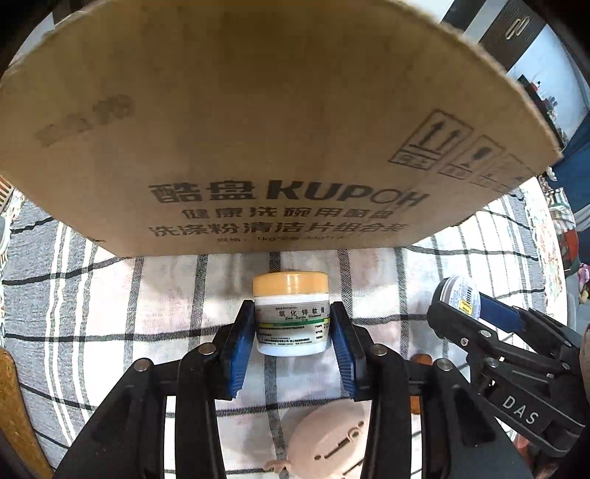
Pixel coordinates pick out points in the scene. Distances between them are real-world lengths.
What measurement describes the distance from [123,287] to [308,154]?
155 mm

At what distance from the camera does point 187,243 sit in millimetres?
117

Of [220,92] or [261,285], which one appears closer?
[220,92]

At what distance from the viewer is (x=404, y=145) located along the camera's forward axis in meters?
0.051

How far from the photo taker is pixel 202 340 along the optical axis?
0.132 meters

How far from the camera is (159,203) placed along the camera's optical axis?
6.9 cm

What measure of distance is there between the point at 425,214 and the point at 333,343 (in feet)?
0.264

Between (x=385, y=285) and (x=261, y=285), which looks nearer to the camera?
(x=261, y=285)

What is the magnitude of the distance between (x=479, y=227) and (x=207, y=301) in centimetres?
30.8

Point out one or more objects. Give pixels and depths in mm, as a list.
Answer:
- box (258, 129): 44 mm
- tin (460, 298): 122 mm
- cloth (111, 313): 122 mm

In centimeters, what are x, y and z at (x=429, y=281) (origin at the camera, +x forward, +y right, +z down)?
(17.5, 12.3, 2.7)

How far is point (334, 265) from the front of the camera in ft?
0.533

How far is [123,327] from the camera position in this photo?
12.2 centimetres

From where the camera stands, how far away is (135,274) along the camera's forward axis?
0.134 meters

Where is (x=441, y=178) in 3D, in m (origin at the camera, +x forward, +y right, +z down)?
(0.066, 0.054, -0.026)

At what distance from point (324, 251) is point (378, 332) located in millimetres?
75

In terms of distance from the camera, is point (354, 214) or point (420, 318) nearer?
point (354, 214)

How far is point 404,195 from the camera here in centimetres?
7.9
